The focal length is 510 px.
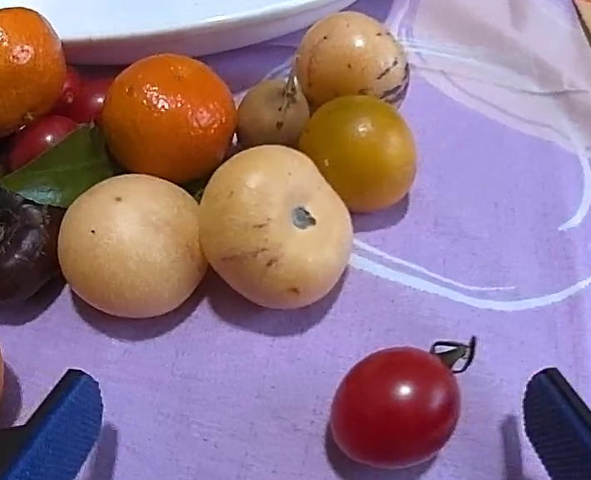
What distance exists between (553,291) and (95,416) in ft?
0.457

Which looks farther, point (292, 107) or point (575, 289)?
point (292, 107)

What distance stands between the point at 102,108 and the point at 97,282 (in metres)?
0.064

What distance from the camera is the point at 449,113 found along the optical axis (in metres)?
0.204

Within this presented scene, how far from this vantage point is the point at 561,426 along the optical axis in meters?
0.089

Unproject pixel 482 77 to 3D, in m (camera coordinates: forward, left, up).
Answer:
(0.219, -0.087, 0.076)

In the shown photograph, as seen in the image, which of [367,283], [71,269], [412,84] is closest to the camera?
[71,269]

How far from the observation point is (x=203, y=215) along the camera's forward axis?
135 millimetres

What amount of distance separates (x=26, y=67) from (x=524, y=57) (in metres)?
0.221

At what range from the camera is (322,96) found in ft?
0.571

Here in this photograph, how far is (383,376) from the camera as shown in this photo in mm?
111

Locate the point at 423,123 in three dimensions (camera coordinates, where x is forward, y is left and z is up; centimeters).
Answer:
(20.0, -5.2, 4.7)

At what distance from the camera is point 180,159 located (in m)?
0.160

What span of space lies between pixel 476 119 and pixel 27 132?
17.5 cm

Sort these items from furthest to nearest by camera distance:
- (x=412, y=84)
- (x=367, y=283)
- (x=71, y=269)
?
(x=412, y=84) > (x=367, y=283) > (x=71, y=269)

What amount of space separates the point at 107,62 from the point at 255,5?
0.088 meters

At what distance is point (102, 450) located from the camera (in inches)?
4.89

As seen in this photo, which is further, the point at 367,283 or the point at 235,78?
the point at 235,78

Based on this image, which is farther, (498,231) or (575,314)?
(498,231)

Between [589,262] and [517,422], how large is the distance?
2.64 inches

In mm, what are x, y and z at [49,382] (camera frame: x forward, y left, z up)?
(136, 73, -42)

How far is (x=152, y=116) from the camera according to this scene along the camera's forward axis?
154 mm

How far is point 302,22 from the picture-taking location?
0.690ft
